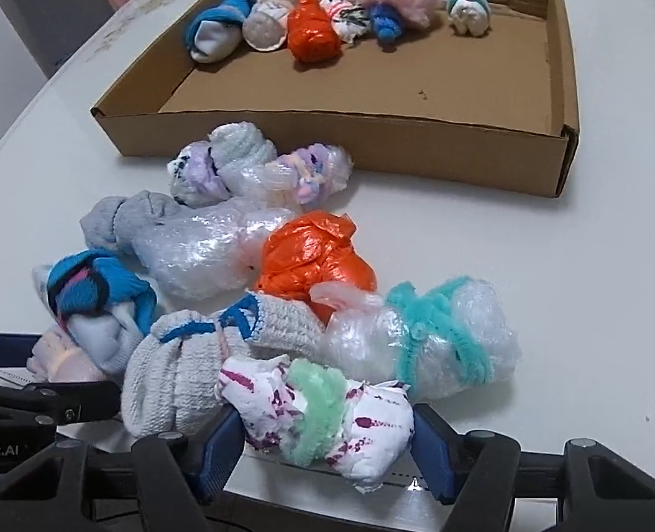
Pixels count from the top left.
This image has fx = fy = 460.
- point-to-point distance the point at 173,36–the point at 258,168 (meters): 0.21
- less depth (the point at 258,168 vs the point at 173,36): point at 258,168
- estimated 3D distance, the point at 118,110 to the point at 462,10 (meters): 0.27
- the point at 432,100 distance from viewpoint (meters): 0.28
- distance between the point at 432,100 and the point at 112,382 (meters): 0.25
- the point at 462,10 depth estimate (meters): 0.30
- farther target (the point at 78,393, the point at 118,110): point at 118,110
